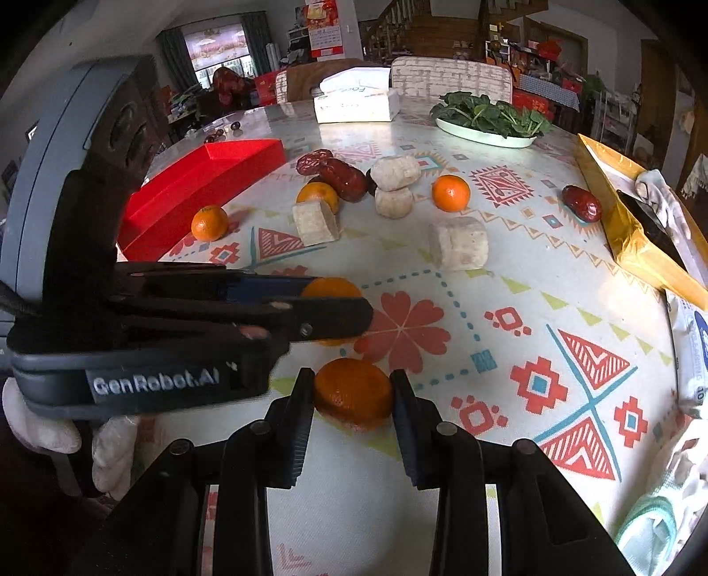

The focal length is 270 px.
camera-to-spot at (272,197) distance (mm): 259
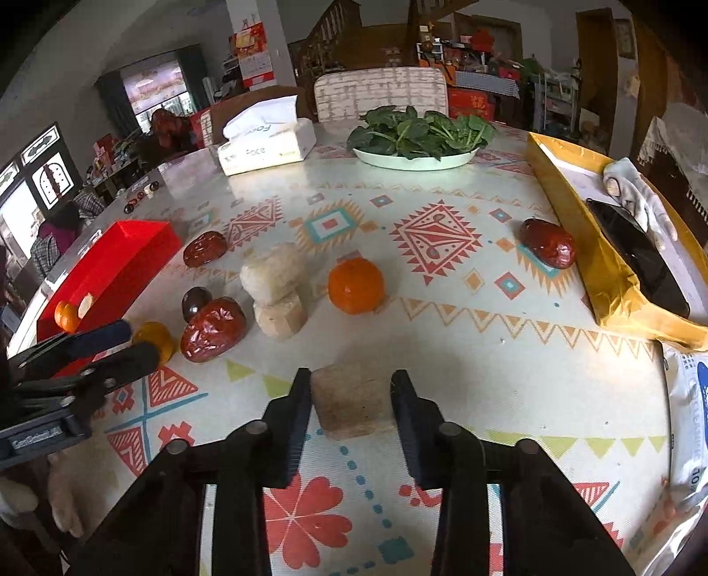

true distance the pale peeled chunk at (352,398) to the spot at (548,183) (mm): 290
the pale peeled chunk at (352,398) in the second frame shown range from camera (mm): 104
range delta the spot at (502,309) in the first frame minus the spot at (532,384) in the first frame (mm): 30
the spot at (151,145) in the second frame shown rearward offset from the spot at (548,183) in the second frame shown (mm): 2077
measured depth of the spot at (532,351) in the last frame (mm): 126
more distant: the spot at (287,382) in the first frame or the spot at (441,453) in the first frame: spot at (287,382) in the first frame
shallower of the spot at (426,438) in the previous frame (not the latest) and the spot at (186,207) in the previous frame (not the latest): spot at (426,438) in the previous frame (not the latest)
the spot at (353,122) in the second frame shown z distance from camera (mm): 486
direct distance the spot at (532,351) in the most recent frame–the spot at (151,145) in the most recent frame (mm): 3977
